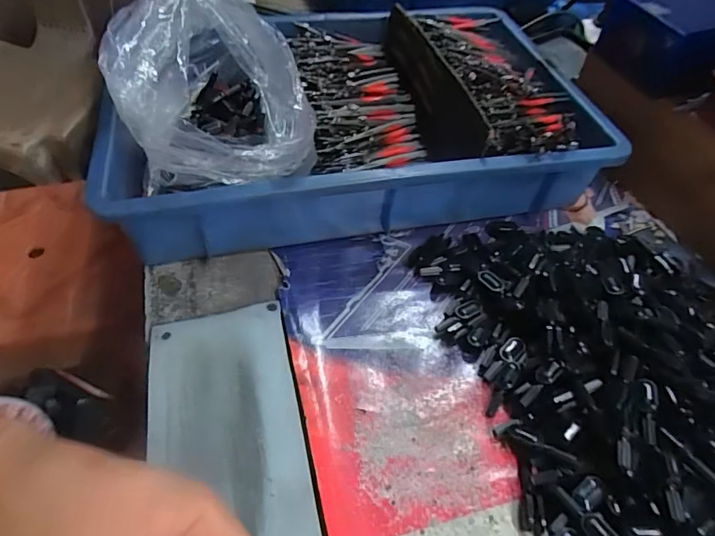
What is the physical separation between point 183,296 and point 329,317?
0.117 m

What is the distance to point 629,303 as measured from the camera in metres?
0.340

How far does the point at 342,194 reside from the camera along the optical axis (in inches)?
14.43

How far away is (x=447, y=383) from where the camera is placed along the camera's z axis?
1.134ft

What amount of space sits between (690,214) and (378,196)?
308 mm

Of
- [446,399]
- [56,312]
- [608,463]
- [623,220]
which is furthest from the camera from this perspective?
[56,312]

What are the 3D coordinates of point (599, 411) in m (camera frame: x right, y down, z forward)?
(0.155, 0.092, 0.305)

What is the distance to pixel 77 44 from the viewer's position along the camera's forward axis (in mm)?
1088

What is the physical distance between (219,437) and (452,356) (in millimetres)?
172

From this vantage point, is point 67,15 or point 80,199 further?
point 67,15

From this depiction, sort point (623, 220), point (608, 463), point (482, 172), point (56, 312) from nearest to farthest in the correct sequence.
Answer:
1. point (608, 463)
2. point (482, 172)
3. point (623, 220)
4. point (56, 312)

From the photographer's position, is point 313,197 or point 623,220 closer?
point 313,197

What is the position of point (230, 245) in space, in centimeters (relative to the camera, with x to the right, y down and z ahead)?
(-10.3, -1.8, 39.5)

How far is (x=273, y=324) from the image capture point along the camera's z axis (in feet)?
1.186

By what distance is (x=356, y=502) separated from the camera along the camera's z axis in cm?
29.1

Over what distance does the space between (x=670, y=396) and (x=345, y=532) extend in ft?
0.706

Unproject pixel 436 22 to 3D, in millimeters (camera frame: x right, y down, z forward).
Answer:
(92, -285, 553)

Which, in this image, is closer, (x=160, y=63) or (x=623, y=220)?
(x=160, y=63)

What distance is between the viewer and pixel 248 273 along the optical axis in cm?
39.7

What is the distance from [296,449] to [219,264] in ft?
0.563

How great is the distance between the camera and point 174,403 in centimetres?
31.8

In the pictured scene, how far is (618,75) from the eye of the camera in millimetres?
487

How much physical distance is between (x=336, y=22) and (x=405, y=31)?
8.1cm
